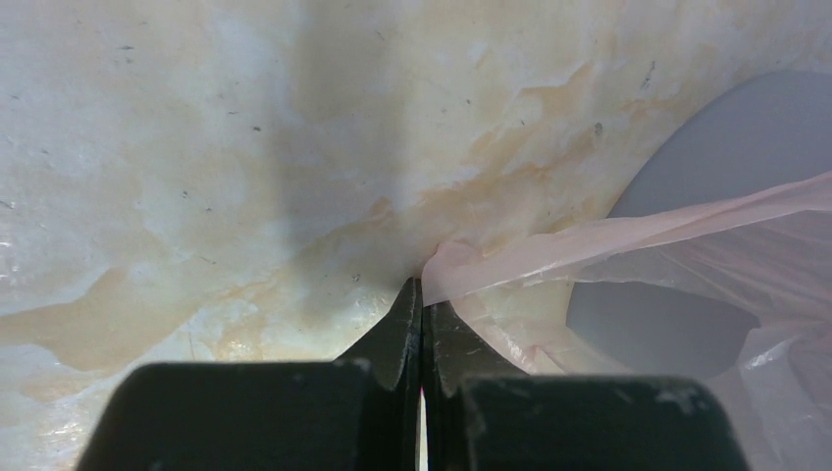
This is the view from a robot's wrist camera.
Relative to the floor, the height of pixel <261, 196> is 0mm.
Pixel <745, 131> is 19mm above the floor.
